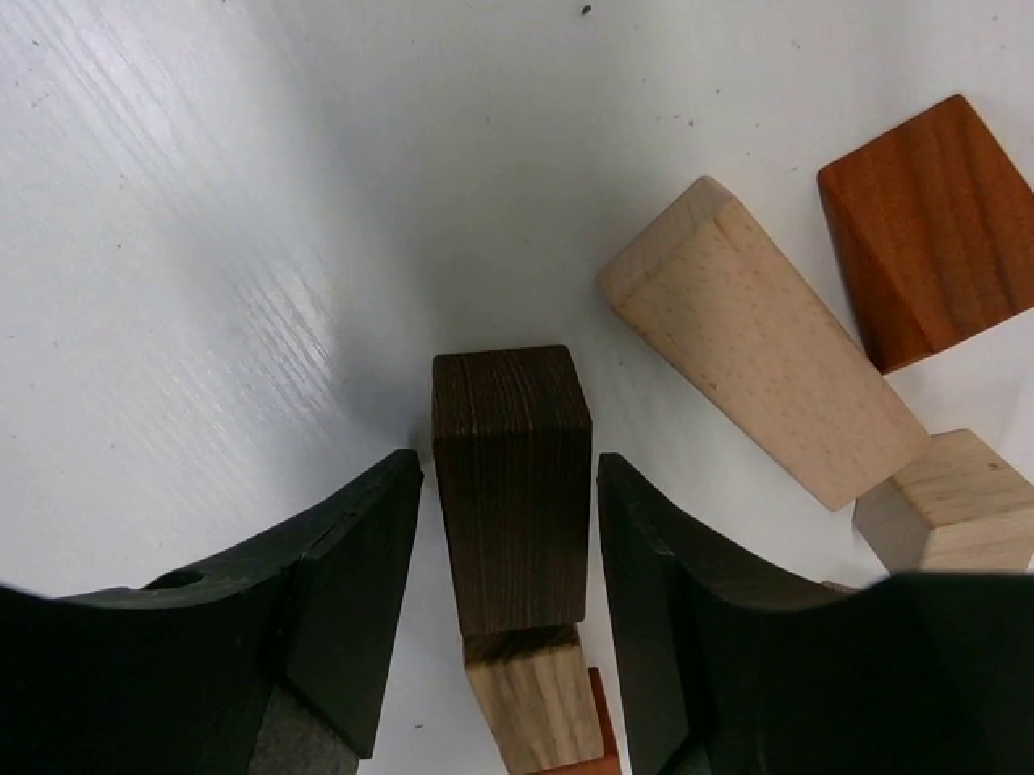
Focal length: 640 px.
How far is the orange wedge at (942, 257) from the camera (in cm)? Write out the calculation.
Physical span ≈ 4.1 cm
Edges: (883, 134), (978, 332)
Span in the image = √((978 - 883)² + (332 - 134)²) = 220 px
Distance from the camera = focal length · physical span / span in the image = 640 · 4.1 / 220 = 11.9 cm
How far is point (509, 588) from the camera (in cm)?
14.1
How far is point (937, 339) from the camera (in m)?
0.12
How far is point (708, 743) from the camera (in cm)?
6.3
